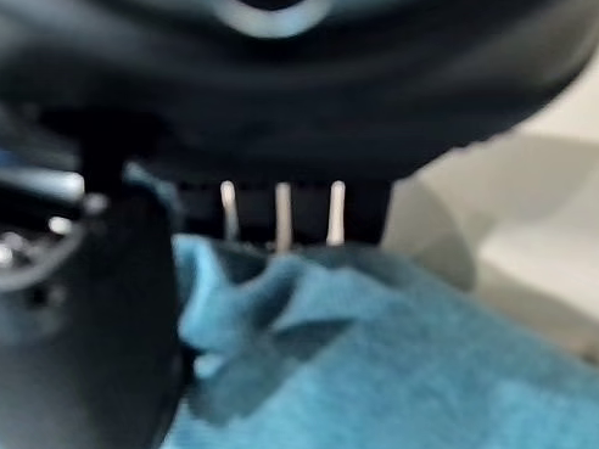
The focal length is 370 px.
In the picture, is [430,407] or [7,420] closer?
[7,420]

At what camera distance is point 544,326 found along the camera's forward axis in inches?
4.97

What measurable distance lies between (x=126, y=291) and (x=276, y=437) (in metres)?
0.064

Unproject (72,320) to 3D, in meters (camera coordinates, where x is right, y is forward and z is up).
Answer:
(-0.043, 0.068, -0.018)

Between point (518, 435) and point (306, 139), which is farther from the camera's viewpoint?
point (518, 435)

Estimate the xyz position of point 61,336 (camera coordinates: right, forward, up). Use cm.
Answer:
(-4.5, 6.8, -2.1)

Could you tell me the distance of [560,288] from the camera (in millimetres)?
126

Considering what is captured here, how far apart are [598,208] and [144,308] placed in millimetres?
147

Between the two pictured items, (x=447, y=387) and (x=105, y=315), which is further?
(x=447, y=387)

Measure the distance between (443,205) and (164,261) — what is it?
0.108 metres

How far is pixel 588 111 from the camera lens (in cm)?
13.1

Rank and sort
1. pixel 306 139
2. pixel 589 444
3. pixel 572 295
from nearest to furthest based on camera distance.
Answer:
pixel 306 139, pixel 589 444, pixel 572 295

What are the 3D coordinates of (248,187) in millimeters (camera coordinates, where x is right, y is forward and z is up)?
(-14, 102, 10)

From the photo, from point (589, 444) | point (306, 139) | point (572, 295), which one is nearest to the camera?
point (306, 139)

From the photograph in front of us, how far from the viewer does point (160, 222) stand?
0.269 feet

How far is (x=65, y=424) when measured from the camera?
79mm

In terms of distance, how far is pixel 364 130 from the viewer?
0.216 feet

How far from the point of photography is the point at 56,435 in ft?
0.262

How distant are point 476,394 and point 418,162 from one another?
7.9cm

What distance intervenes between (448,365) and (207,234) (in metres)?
0.087

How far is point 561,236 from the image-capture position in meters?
0.129

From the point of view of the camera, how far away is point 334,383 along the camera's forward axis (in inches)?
4.28

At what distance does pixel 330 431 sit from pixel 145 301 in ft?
0.214
